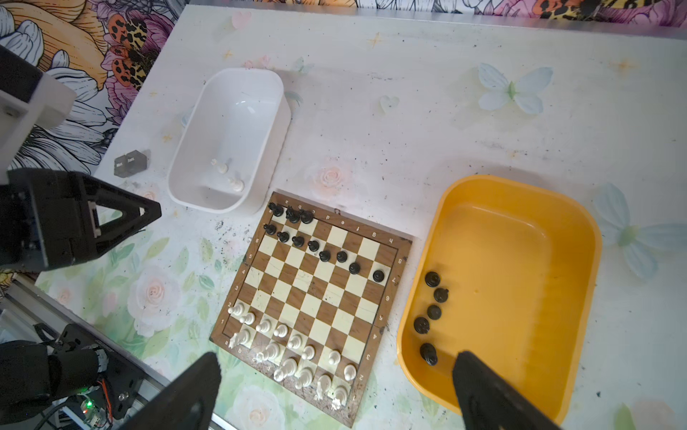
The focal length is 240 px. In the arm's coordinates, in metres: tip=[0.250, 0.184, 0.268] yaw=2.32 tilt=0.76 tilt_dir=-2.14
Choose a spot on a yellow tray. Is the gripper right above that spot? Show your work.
Yellow tray: at (483, 180)
Where the gripper would land: (376, 314)
Error right in the image ≈ 0.140 m
Error up in the image ≈ 0.150 m
Image right, in the arm's axes = (cos(yaw), sin(yaw)) = (cos(2.32), sin(2.32)) = (-0.681, 0.732)
Image up, in the arm's axes = (-sin(yaw), cos(yaw)) = (-0.732, -0.681)
Move = error right × image right + error up × image up = 0.140 × (-0.681, 0.732) + 0.150 × (-0.732, -0.681) = (-0.205, 0.000) m
Target = tip + move = (0.250, 0.184) + (-0.205, 0.000) = (0.045, 0.184) m
Distance to move = √((-0.205)² + 0.000²) = 0.205 m
Lined up (within 0.02 m)? 0.205 ≥ 0.02, so no
